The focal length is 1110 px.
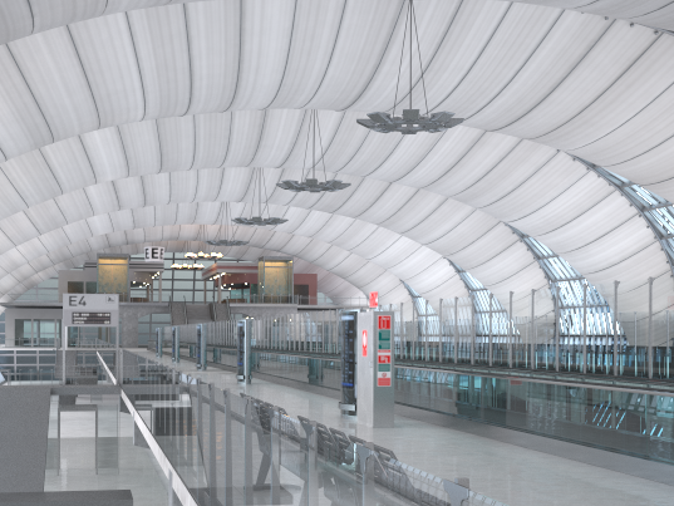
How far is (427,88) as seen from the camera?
4893 centimetres

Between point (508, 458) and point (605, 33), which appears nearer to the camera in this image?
point (508, 458)

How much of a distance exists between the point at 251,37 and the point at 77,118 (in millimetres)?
8319

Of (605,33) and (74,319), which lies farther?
(605,33)

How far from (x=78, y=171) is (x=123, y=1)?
3319 cm

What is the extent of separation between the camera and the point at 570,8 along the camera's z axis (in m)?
37.4

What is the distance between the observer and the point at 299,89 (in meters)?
48.6

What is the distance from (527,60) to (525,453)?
116 feet

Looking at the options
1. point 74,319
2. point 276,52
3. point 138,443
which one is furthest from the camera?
point 276,52

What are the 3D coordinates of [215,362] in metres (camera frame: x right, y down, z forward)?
(-5.44, 4.88, 49.46)

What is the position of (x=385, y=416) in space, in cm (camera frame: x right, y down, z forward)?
(76, 255, 1725)

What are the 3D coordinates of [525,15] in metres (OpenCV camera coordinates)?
(7.37, -9.25, 44.49)

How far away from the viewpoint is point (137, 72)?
44346 mm

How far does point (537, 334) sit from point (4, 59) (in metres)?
29.1

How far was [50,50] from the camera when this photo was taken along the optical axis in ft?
137

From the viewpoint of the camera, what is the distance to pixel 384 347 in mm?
17328

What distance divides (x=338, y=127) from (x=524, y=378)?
50.1 meters

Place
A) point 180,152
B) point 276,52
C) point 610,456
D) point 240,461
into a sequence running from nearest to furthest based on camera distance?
point 240,461, point 610,456, point 276,52, point 180,152

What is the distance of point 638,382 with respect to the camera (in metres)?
14.2

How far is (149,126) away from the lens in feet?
201

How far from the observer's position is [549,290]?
17.7 meters

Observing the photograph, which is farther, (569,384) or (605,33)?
(605,33)

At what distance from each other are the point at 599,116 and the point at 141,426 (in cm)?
3538
